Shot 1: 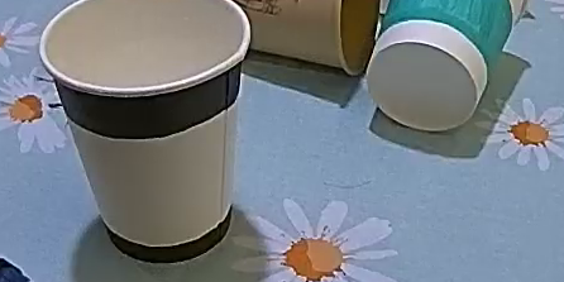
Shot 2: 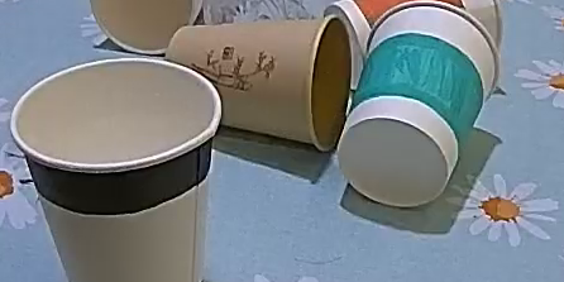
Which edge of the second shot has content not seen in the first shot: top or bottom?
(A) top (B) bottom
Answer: (A)
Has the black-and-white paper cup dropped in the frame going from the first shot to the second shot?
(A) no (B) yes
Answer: (B)
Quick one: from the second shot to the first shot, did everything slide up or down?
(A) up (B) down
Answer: (A)
